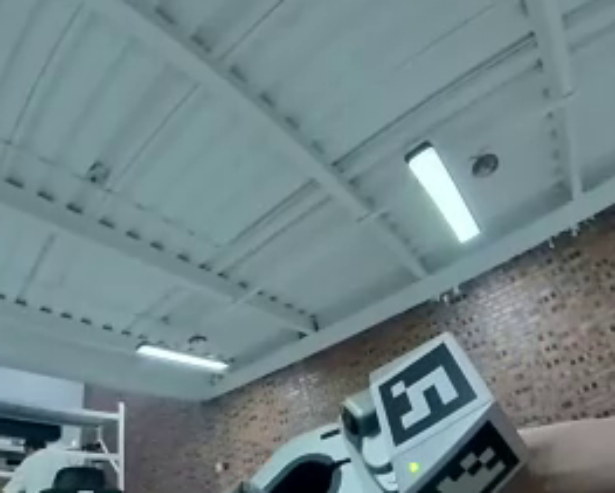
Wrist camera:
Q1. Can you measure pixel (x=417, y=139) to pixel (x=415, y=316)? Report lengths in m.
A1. Roughly 1.997 metres.

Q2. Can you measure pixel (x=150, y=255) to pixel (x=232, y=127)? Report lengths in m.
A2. Roughly 1.368 metres.

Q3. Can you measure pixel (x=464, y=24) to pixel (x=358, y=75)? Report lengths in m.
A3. Roughly 0.730 metres.

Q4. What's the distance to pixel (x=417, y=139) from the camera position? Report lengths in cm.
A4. Roughly 267.7 centimetres from the viewpoint.

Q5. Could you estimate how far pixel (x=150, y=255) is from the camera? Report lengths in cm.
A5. That's 295.2 centimetres.

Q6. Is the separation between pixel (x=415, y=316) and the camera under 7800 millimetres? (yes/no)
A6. yes

